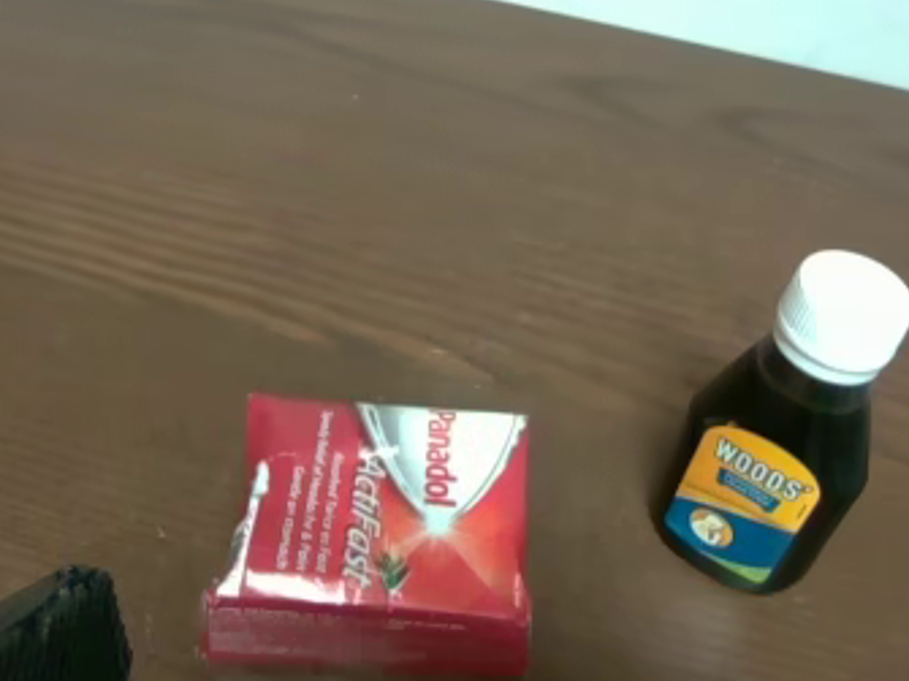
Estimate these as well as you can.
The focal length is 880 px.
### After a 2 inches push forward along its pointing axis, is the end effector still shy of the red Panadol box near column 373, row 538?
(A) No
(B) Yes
B

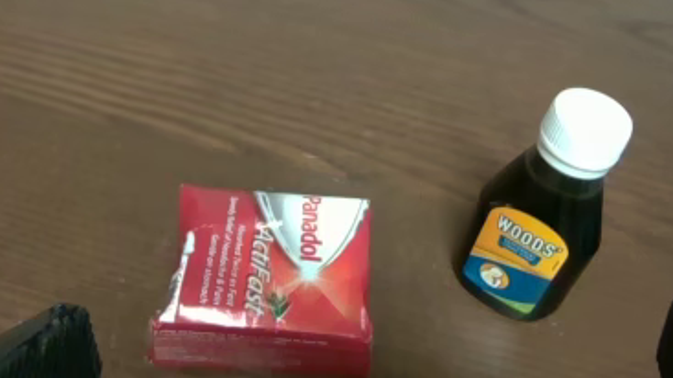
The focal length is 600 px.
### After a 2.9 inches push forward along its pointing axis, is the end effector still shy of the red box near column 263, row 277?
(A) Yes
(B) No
A

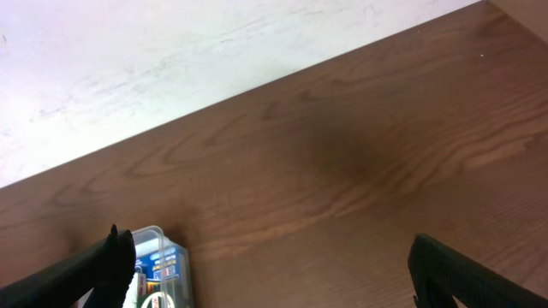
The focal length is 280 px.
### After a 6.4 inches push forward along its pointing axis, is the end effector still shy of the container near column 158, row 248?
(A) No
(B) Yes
B

